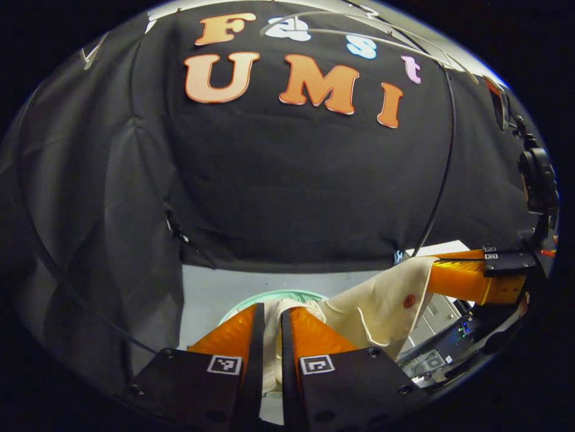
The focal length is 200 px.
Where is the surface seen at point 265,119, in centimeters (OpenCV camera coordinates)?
(-8.1, -44.8, 68.6)

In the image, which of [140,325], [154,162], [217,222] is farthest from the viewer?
[217,222]

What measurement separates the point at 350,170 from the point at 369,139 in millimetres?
202

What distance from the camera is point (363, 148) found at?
2.635 ft

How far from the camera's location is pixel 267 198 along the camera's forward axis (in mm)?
879

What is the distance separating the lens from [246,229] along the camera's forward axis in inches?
37.52

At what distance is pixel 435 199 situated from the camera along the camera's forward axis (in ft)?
2.776

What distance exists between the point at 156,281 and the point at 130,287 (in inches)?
6.59

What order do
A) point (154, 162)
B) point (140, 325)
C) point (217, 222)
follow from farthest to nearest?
point (217, 222)
point (154, 162)
point (140, 325)

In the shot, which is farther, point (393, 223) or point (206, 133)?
point (393, 223)

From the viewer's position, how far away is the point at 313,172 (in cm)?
84.0

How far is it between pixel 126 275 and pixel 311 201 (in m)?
0.886

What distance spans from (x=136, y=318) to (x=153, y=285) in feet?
0.648

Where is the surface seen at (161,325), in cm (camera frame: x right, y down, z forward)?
(-55.8, 56.8, 58.9)

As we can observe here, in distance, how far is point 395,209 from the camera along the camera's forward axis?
93.5 centimetres

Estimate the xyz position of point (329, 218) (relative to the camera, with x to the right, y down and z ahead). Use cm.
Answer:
(22.0, 1.6, 98.0)

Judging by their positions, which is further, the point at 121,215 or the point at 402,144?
the point at 402,144

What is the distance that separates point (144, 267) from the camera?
59.9 cm

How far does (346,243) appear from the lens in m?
1.048

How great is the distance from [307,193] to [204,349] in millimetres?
858

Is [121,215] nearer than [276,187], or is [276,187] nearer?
[121,215]

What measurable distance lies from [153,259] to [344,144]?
3.366ft

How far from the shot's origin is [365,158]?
0.832 metres
